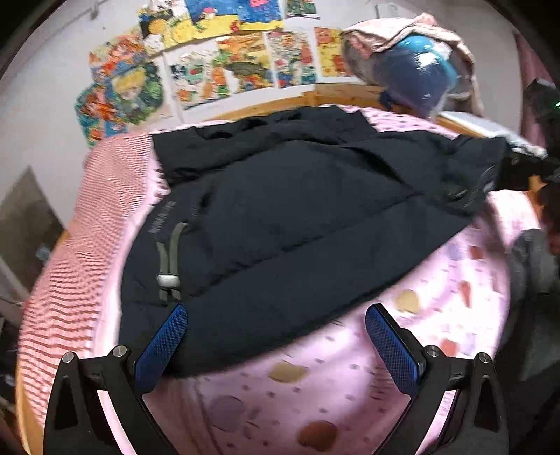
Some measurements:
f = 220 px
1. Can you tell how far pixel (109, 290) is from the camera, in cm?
15.0
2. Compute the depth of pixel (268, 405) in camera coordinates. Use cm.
8.3
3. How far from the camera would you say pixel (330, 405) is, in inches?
3.2
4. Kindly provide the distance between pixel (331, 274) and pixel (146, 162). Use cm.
48.4
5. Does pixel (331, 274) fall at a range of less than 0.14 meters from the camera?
yes
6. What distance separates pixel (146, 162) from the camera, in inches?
16.1
